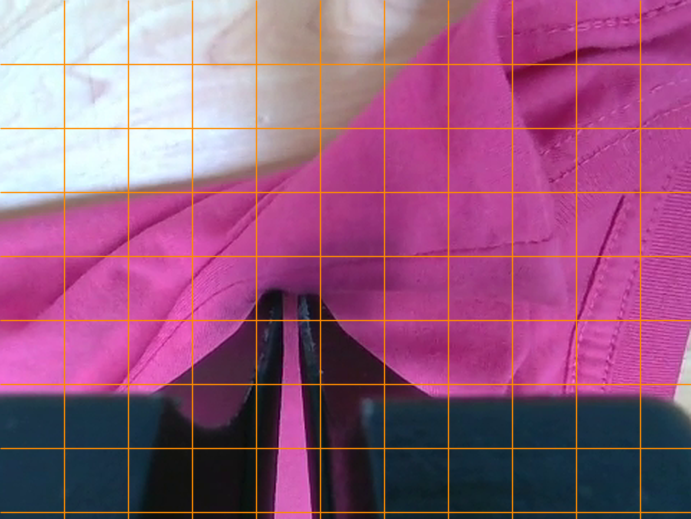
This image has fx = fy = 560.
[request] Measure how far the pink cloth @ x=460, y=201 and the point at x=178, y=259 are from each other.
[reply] 0.068 m.
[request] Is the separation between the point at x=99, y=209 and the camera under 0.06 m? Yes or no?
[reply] No.
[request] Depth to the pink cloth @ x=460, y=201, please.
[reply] 0.128 m.
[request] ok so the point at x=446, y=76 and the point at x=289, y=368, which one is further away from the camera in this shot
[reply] The point at x=289, y=368.
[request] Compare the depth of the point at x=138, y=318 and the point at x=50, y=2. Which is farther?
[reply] The point at x=138, y=318.
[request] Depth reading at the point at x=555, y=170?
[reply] 0.130 m.
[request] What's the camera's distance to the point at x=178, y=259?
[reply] 0.134 m.
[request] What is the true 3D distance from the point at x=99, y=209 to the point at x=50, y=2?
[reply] 0.049 m.
